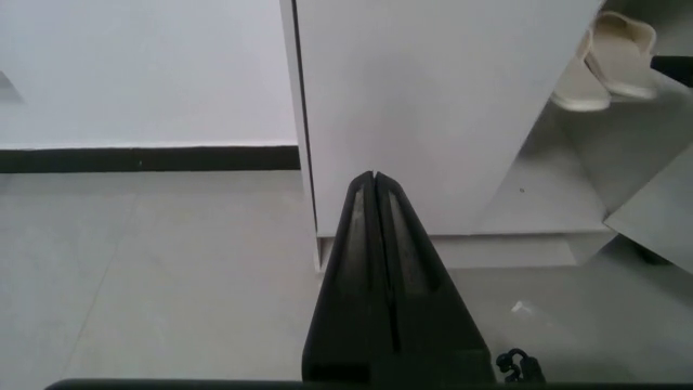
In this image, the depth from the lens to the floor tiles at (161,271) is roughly 0.599 metres.
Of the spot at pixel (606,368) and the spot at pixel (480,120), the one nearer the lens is the spot at pixel (480,120).
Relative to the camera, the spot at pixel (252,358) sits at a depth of 0.528 metres.
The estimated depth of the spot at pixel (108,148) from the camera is 0.660 metres.
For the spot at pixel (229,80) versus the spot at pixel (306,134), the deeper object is the spot at pixel (229,80).
